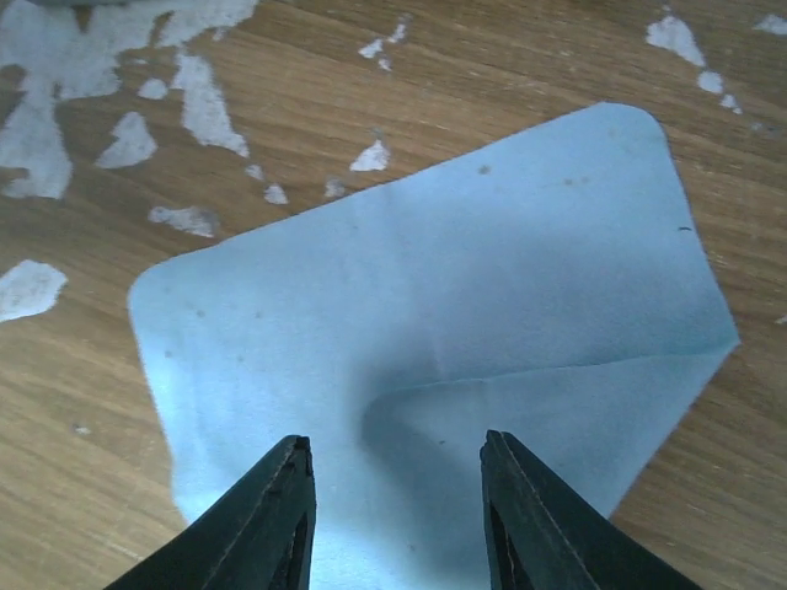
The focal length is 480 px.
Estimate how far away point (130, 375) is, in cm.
12.6
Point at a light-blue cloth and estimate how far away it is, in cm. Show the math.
Position in the image: (520, 288)
Opposite edges: (174, 479), (715, 283)
Size in pixels = √((715 − 174)² + (479 − 283)²) = 575 px
True size ≈ 13.6 cm
Distance = focal length × true size ÷ size in pixels = 480 × 13.6 ÷ 575 = 11.4 cm
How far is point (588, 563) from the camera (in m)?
0.052
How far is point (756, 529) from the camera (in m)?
0.099
